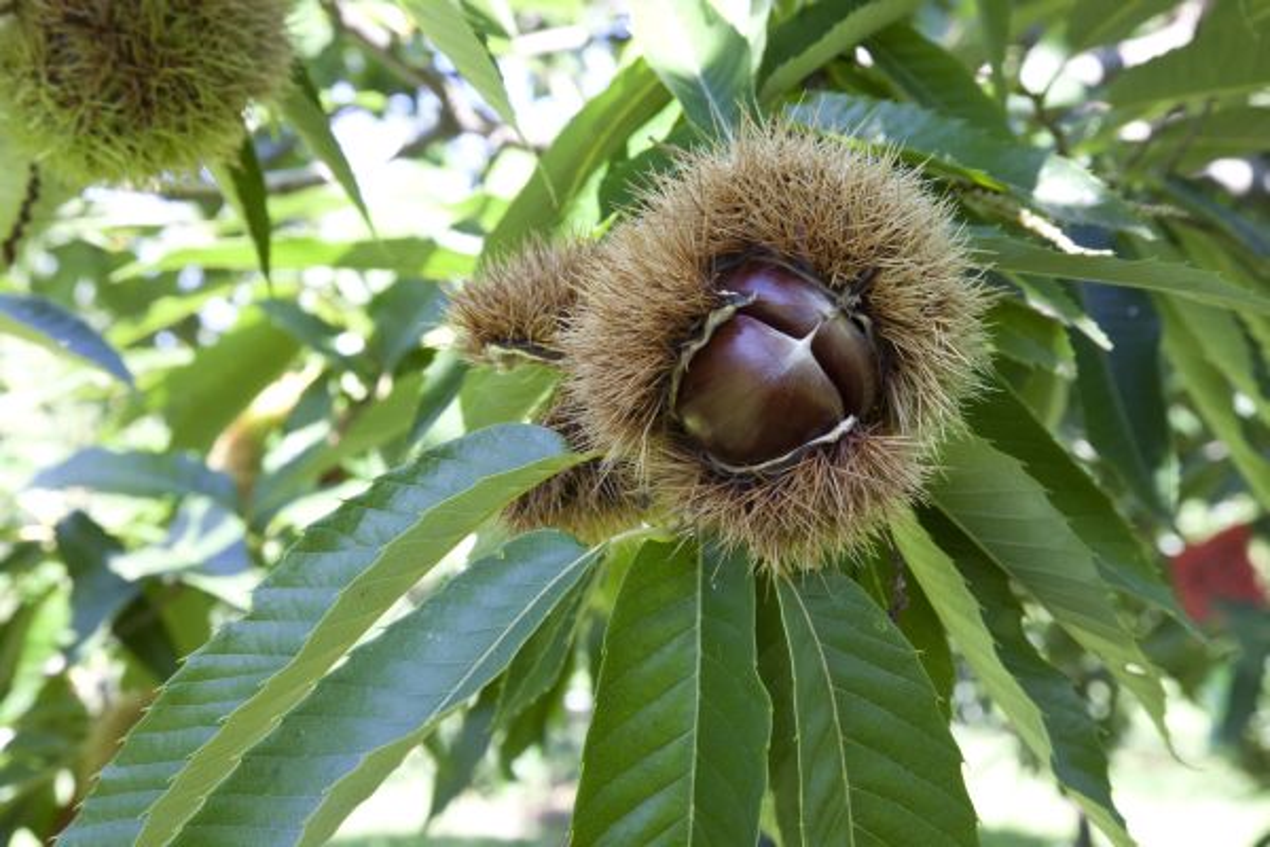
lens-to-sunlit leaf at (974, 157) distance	14.6 in
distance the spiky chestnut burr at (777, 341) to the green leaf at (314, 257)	8.4 in
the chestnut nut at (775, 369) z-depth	12.6 in
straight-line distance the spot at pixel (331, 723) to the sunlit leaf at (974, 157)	6.2 in
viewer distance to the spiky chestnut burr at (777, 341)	12.7 in
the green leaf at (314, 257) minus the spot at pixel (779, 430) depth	7.2 in
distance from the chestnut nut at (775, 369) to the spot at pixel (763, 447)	0.5 in
